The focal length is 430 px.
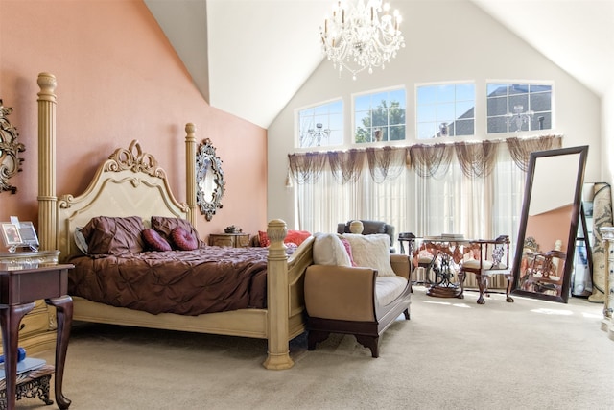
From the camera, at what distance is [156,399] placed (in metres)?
2.43

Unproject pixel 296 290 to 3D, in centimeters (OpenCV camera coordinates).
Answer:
(-7, 63, 321)

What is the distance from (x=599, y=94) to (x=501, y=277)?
284 centimetres

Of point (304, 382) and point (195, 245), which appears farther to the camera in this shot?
point (195, 245)

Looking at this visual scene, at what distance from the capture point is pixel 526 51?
20.9ft

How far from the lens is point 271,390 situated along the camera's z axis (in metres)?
2.55

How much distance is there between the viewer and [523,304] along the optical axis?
5156mm

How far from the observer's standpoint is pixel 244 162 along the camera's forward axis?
720cm

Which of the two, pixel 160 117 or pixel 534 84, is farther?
pixel 534 84

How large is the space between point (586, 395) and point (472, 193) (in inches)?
172

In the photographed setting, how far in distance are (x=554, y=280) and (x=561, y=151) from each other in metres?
1.70

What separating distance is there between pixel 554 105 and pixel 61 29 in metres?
6.25

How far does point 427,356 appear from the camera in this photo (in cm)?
318

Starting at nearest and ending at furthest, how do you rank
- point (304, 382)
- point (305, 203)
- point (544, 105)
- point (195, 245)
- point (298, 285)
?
point (304, 382)
point (298, 285)
point (195, 245)
point (544, 105)
point (305, 203)

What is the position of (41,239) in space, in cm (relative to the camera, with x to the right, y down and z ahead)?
(-222, 29, 363)

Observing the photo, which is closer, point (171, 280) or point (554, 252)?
point (171, 280)

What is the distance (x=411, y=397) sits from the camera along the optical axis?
244cm

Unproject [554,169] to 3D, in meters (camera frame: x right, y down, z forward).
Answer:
(3.30, -0.47, 5.79)

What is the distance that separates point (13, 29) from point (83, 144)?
3.70ft

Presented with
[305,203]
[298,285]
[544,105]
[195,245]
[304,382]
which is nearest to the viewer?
[304,382]

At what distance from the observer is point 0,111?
343 centimetres

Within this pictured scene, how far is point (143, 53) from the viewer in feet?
16.7

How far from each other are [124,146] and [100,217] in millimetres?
1069
